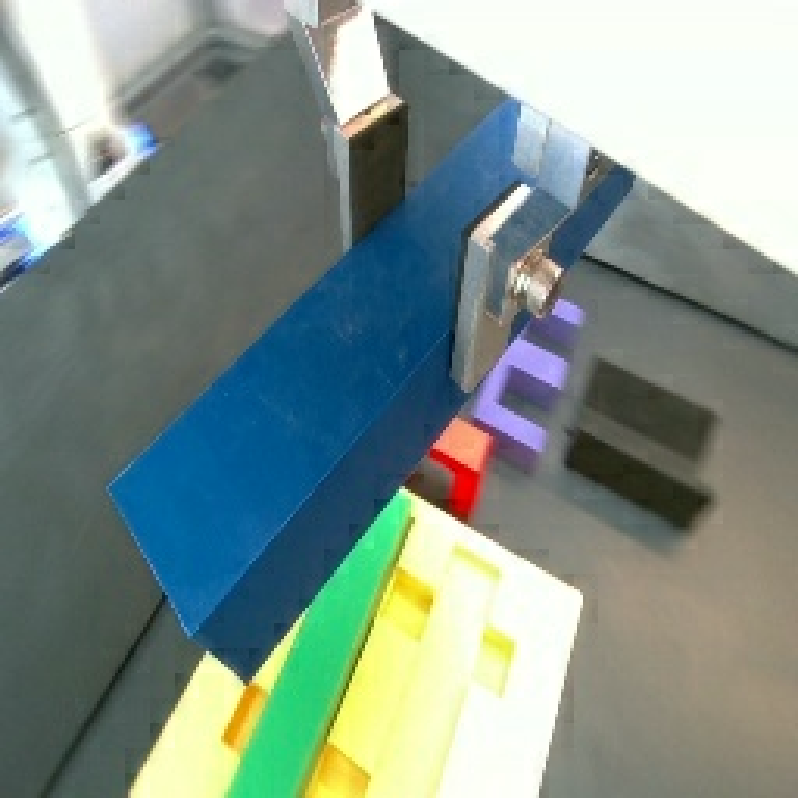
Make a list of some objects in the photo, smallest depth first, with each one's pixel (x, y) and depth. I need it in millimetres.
green plastic block: [278, 759], 291 mm
red plastic block: [462, 450], 406 mm
black block: [634, 437], 482 mm
purple E-shaped block: [531, 372], 489 mm
purple E-shaped block: [562, 322], 528 mm

